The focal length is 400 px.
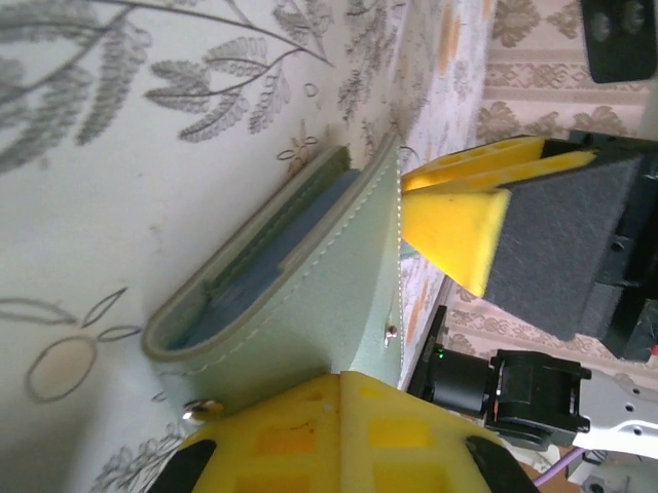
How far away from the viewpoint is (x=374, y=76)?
136mm

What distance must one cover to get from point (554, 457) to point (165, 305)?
0.43 m

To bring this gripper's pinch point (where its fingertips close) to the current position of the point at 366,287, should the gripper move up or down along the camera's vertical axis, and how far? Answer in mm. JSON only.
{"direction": "up", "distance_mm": 24}

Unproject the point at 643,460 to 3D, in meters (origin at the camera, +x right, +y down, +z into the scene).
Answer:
(0.268, 0.184, 0.343)

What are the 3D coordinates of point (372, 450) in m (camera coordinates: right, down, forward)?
(0.006, 0.031, 0.061)

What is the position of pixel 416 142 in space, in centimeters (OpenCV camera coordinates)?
(4.6, -5.7, 21.7)

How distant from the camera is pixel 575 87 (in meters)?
0.55

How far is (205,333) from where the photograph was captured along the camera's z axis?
0.07 metres

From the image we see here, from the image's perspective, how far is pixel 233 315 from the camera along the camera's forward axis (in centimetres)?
6.7

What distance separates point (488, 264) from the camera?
0.12 m

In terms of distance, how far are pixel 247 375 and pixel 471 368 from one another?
0.39m

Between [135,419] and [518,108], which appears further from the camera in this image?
[518,108]

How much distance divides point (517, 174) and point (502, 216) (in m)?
0.02

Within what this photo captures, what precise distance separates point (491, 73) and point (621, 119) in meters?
0.18

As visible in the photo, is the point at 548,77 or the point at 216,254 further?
the point at 548,77

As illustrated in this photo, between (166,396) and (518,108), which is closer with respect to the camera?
(166,396)

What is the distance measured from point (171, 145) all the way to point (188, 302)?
25mm

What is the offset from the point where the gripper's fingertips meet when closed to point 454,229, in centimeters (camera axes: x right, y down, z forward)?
(3.7, -4.0, 3.3)

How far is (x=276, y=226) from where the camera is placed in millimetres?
86

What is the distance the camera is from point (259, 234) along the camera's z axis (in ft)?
0.27

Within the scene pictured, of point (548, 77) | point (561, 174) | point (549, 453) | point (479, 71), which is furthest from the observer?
point (548, 77)

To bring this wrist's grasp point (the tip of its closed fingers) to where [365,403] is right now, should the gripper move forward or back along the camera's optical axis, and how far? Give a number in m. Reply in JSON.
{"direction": "back", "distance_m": 0.019}

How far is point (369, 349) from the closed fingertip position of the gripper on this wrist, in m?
0.02

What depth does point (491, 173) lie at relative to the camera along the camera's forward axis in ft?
0.44

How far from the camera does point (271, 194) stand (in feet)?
0.29

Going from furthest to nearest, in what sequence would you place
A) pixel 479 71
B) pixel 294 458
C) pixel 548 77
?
pixel 548 77, pixel 479 71, pixel 294 458

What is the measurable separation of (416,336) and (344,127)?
0.912 ft
